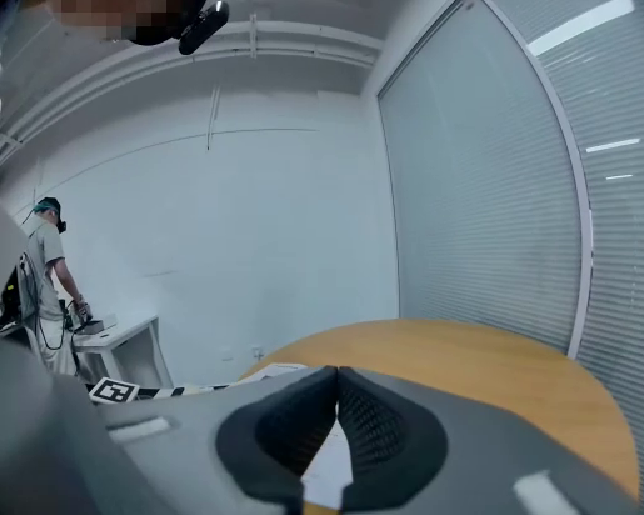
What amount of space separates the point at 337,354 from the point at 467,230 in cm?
80.8

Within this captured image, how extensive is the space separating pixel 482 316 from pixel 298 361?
824 mm

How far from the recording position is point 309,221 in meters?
1.48

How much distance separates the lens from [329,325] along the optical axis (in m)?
1.48

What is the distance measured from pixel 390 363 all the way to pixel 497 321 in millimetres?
560

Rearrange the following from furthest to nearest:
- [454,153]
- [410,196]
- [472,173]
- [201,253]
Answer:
[201,253] → [410,196] → [454,153] → [472,173]

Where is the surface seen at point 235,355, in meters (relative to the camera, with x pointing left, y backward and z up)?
(0.713, -1.345, -0.778)

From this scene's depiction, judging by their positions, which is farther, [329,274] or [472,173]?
[329,274]

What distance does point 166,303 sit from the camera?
125.5 cm

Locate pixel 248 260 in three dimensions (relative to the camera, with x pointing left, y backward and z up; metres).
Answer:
(0.559, -1.390, -0.019)

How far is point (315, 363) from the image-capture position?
53.7 centimetres

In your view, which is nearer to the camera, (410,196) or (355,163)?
(410,196)

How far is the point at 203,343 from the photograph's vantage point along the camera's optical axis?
4.272ft

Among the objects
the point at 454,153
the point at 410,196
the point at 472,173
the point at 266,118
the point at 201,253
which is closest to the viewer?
the point at 472,173

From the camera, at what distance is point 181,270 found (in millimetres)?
1293

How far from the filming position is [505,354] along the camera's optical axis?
371 mm

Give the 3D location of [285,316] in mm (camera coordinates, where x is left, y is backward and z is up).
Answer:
(290, -1425, -463)

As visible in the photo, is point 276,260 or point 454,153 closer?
point 454,153

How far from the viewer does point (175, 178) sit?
1291 mm

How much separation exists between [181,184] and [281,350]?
1.50 m

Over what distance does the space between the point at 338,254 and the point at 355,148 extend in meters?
0.98

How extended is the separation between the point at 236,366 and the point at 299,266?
0.98 metres

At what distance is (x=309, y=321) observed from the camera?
1454 millimetres
